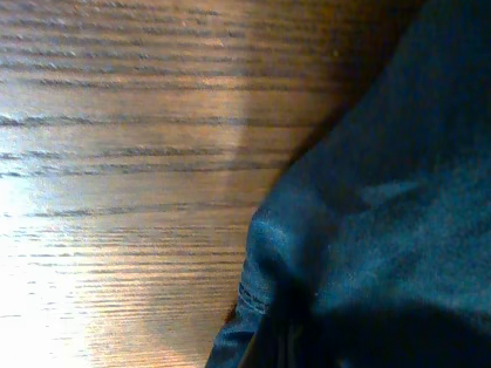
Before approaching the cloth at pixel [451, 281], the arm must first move four centimetres right and one centimetre up.
